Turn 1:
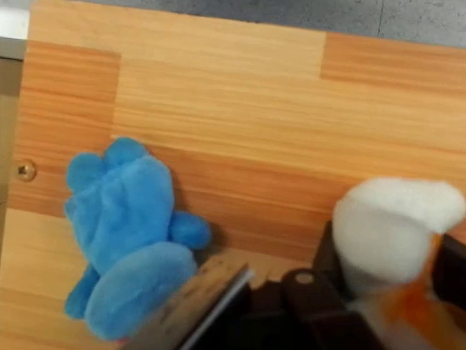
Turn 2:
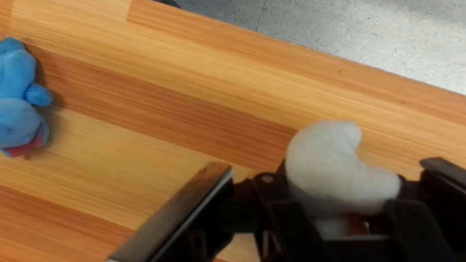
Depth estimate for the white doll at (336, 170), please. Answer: 4.6 inches
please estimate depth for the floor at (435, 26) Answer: 27.8 inches
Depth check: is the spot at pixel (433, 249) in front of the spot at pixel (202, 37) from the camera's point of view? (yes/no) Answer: yes
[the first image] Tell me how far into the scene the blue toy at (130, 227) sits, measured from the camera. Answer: 6.8 inches
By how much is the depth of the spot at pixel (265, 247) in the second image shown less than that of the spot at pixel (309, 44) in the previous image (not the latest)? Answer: 2.6 inches
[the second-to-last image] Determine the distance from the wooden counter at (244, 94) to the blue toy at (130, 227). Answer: 2.4 inches
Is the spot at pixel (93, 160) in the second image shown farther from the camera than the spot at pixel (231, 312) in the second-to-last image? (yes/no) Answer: yes
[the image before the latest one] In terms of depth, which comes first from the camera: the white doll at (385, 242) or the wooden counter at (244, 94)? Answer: the white doll
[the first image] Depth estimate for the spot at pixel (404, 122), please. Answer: 6.9 inches
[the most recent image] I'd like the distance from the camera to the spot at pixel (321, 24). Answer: 29.1 inches
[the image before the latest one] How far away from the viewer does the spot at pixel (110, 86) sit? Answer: 7.9 inches
